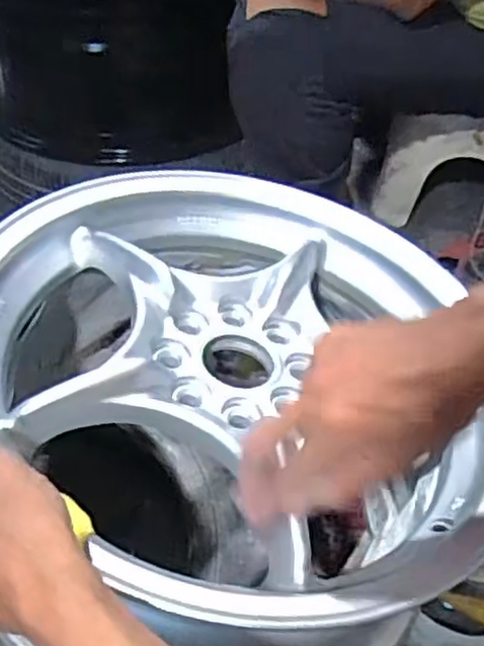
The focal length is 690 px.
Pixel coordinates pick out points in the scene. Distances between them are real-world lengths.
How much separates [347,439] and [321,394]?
27mm

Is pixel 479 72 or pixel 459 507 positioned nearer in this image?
pixel 459 507

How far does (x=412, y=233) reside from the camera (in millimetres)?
1116

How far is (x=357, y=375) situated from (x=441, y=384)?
42 mm

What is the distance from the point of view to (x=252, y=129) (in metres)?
0.779

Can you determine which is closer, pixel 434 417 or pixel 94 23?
pixel 434 417

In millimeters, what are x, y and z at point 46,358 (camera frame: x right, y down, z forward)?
(-170, 31, 596)

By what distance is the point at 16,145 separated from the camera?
98.8 cm

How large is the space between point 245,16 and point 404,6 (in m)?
0.159

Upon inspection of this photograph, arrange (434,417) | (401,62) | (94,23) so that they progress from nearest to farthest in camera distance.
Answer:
(434,417) → (401,62) → (94,23)

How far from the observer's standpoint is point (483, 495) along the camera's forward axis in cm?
45.9

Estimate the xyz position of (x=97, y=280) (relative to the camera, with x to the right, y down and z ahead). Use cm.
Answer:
(-12.2, -3.5, 58.2)

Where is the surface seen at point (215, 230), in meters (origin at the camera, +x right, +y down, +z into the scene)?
(-0.025, -0.085, 0.634)

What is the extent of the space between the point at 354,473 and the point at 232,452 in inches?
3.89

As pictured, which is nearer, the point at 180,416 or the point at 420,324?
the point at 420,324

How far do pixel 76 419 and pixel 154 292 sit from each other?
12.7 cm

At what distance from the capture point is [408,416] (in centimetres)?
35.9

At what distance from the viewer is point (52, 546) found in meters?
0.309

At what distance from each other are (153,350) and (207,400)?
55 mm

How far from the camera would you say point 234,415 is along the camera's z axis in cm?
48.5

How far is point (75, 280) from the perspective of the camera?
22.56 inches

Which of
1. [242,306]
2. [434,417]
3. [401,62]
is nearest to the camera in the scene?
[434,417]

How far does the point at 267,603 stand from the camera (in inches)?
14.03
